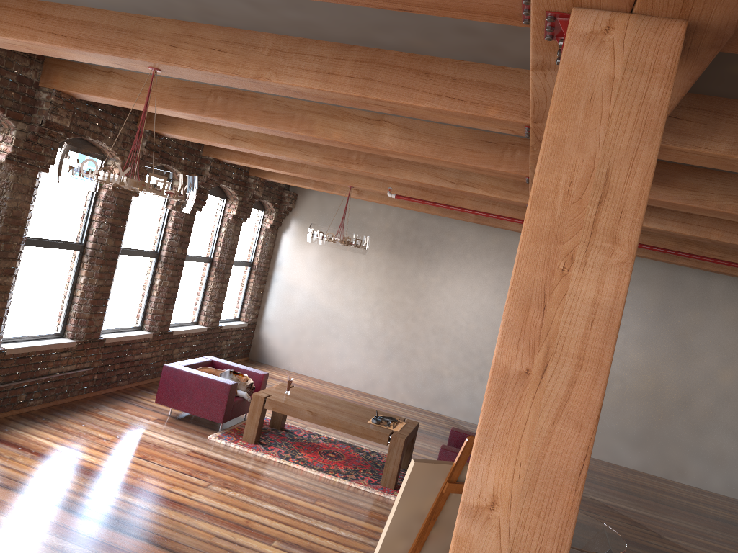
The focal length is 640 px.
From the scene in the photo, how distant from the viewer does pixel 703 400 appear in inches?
384

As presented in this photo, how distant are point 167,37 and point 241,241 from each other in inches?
283

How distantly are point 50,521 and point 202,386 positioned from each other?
268 cm

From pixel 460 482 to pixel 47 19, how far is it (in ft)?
11.7

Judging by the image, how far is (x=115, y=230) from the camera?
720 cm

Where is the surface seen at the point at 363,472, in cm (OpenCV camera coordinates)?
(-6, 243, 688)

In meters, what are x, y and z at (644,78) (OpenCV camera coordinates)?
(0.72, -0.44, 1.66)

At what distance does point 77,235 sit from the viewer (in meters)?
6.91

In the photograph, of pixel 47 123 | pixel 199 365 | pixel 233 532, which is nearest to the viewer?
pixel 233 532

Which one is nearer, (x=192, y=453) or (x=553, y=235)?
(x=553, y=235)

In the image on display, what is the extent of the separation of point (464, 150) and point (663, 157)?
171 cm

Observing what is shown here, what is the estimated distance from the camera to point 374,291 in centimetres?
1111

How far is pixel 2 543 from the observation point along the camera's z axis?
406 centimetres

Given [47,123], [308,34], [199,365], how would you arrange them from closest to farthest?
1. [308,34]
2. [47,123]
3. [199,365]

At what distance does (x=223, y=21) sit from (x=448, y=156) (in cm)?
193

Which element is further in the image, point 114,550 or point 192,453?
point 192,453

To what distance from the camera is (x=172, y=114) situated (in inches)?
219

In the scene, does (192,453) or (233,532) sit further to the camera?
(192,453)

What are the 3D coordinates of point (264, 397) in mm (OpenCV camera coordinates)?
(-1146, 1650, 6979)

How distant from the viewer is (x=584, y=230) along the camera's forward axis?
1667 mm

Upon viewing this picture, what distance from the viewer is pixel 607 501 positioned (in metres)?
7.93

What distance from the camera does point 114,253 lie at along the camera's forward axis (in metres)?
7.28

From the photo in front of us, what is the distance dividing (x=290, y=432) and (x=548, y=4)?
22.3 ft
